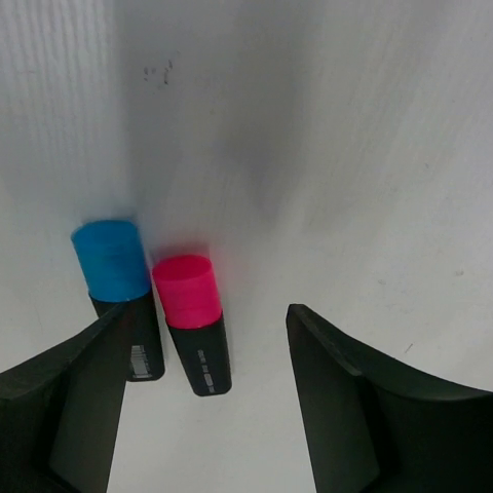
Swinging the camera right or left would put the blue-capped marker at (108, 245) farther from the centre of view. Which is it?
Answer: right
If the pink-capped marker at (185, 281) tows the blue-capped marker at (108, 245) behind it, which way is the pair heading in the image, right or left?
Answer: right
